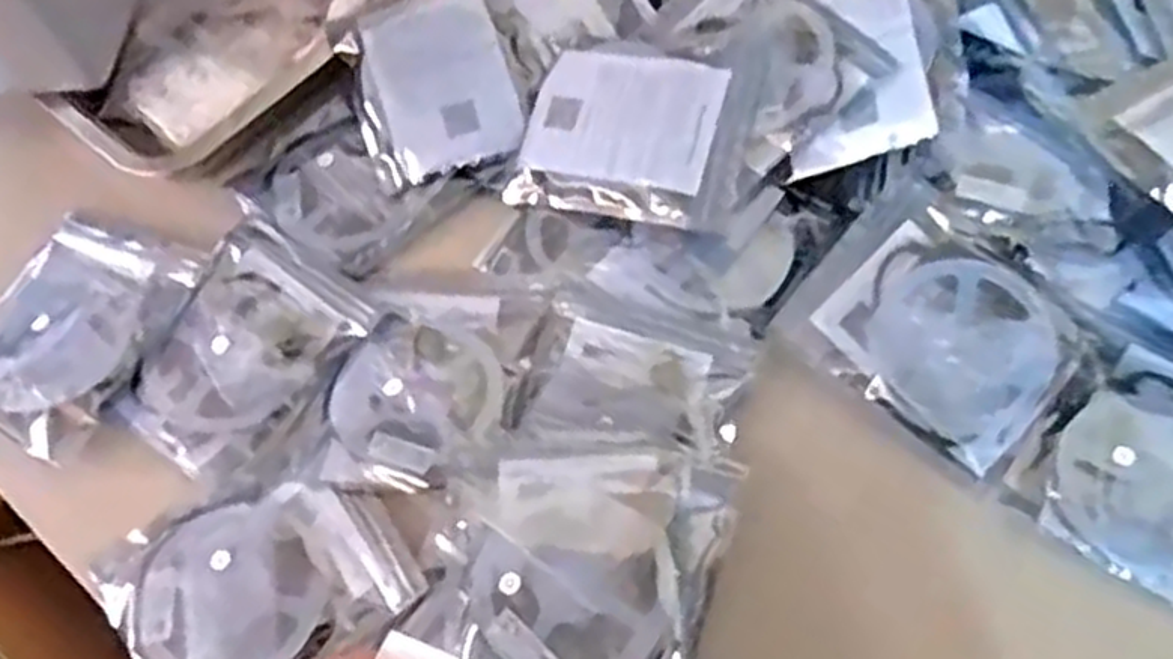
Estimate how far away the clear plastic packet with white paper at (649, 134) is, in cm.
62.7
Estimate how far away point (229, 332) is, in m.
0.601
